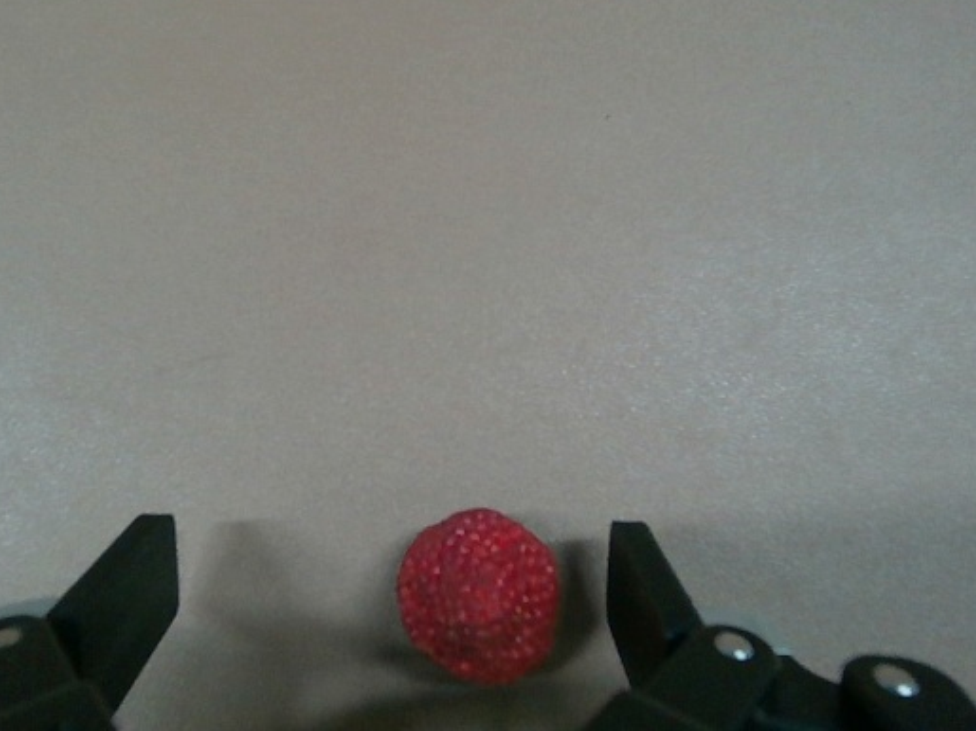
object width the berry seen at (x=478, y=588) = 1.3 inches.
